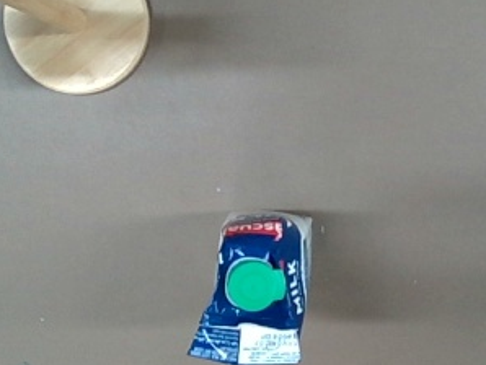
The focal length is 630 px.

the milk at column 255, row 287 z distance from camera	38.6 centimeters
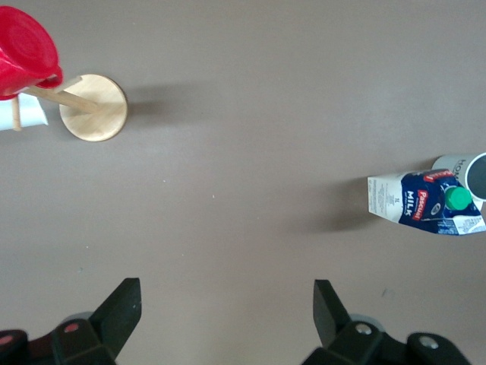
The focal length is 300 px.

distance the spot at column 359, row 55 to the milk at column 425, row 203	31.0 centimeters
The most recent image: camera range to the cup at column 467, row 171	48.8 centimeters
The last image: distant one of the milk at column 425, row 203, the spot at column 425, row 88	the spot at column 425, row 88
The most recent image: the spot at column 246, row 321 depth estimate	61.0 centimeters
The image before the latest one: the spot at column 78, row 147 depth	59.0 centimeters
